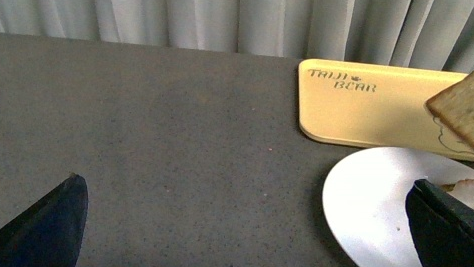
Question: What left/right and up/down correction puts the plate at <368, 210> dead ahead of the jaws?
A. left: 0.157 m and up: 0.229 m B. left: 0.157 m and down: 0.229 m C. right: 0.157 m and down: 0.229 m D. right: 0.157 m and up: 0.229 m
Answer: C. right: 0.157 m and down: 0.229 m

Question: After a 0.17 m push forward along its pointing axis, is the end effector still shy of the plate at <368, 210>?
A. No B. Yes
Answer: B. Yes

